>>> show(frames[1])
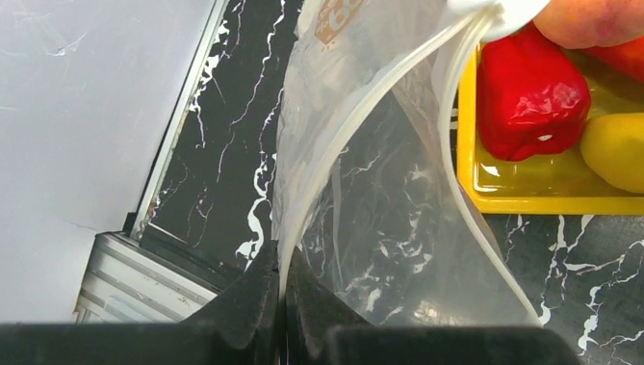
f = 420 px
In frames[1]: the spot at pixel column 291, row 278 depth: 0.105 m.
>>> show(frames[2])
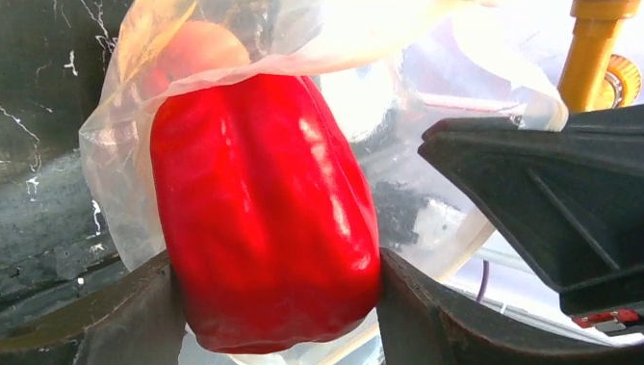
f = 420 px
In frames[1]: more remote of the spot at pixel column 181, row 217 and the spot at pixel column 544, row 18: The spot at pixel column 181, row 217.
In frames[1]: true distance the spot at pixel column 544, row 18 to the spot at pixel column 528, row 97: 0.052 m.
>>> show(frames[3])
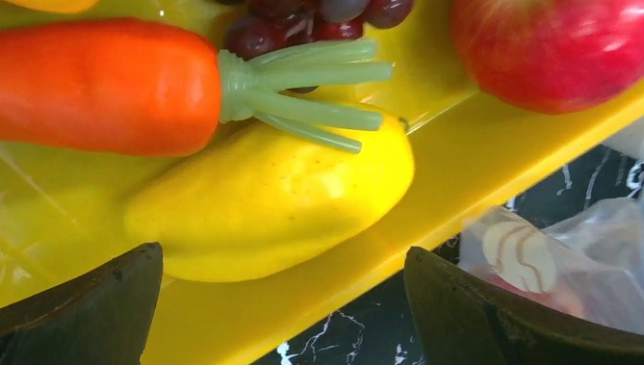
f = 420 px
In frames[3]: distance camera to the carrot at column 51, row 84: 0.107 m.
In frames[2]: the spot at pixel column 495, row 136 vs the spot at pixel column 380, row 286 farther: The spot at pixel column 495, row 136.
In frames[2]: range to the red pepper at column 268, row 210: 0.111 m.
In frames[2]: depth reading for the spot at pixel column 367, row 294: 0.117 m.
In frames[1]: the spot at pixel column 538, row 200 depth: 0.300 m.
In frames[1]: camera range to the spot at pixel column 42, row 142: 0.333 m.
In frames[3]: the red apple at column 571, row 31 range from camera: 0.144 m.
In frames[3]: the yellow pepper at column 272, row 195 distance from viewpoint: 0.148 m.
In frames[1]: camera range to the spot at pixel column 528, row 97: 0.297 m.
